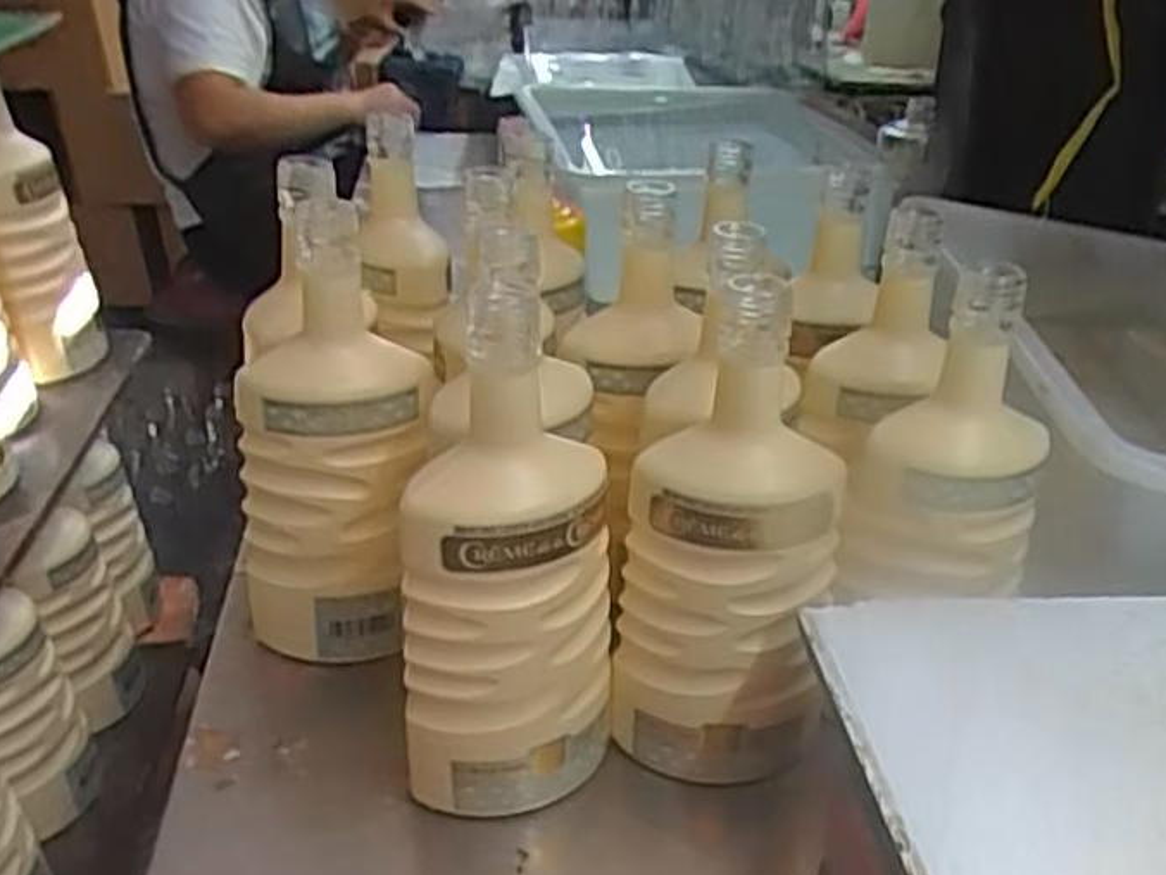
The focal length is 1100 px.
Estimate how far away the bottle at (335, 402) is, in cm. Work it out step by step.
Endpoints: (332, 195), (332, 663)
Actual size ≈ 25.2 cm
Apparent size = 663 - 195 = 468 px
Distance from the camera = focal length · actual size / apparent size = 1100 · 25.2 / 468 = 59.2 cm
